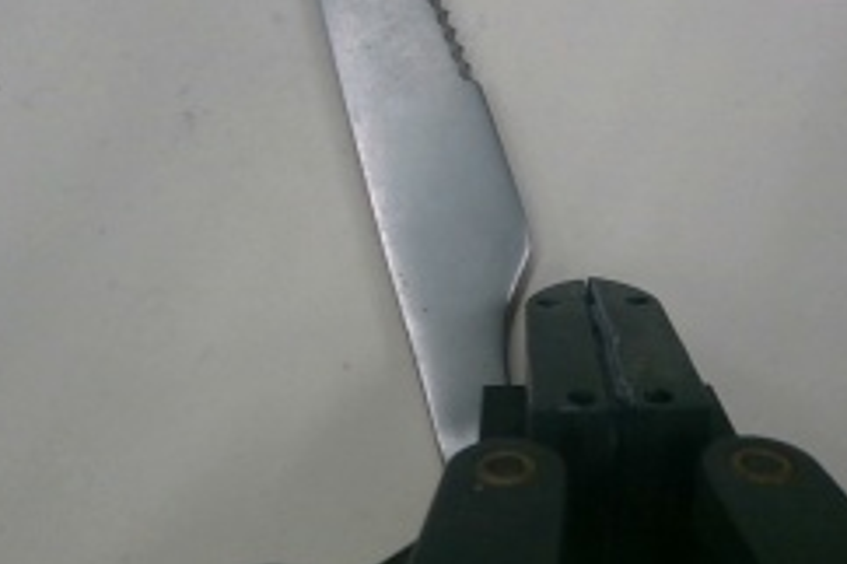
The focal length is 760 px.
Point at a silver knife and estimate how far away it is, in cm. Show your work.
Pixel: (439, 183)
Endpoints: (361, 166), (496, 129)
Size in pixels = sqrt((496 - 361)^2 + (166 - 129)^2) = 140 px
Real size ≈ 2.1 cm
Depth = focal length * real size / size in pixels = 760 * 2.1 / 140 = 11.4 cm
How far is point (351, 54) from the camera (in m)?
0.116
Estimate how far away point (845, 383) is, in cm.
11.9
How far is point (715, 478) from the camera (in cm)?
6.4
